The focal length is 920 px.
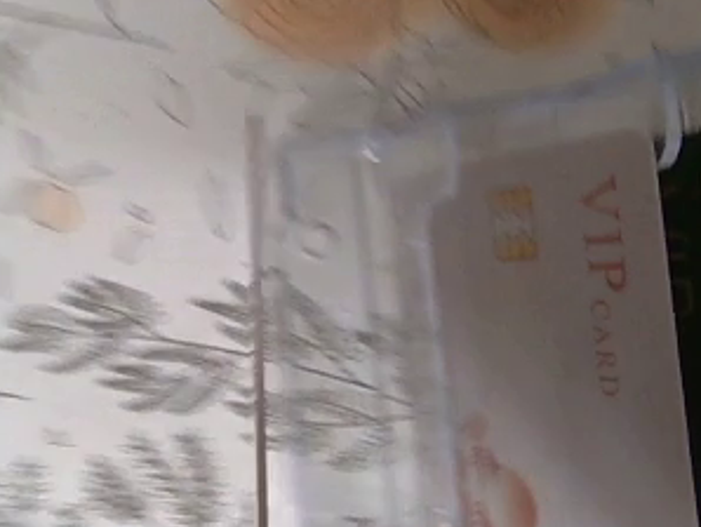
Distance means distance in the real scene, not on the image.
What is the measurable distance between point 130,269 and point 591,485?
10.4 centimetres

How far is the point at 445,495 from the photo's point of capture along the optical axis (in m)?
0.196

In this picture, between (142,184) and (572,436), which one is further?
(142,184)

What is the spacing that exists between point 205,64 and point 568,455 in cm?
11.0

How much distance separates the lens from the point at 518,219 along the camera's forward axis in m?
0.130

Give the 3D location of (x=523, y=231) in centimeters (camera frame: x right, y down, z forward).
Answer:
(2.3, -0.4, 12.9)

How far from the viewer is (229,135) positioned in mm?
191

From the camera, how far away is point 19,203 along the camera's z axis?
187mm

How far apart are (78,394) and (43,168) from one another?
48 mm

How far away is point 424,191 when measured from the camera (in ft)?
0.637

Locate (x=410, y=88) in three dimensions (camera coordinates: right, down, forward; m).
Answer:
(0.012, -0.037, 0.194)

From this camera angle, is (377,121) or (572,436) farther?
(377,121)

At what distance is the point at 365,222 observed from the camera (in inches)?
7.62

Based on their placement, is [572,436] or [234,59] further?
[234,59]

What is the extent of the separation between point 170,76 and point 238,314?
5.2cm

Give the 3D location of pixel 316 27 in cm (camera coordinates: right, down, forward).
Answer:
(-0.7, -5.0, 19.2)

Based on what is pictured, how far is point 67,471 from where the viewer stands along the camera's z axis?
0.189 m

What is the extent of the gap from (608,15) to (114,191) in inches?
4.34

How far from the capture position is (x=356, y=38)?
0.193 meters

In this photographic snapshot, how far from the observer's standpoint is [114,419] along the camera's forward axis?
7.47 inches

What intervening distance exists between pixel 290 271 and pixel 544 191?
2.97 inches
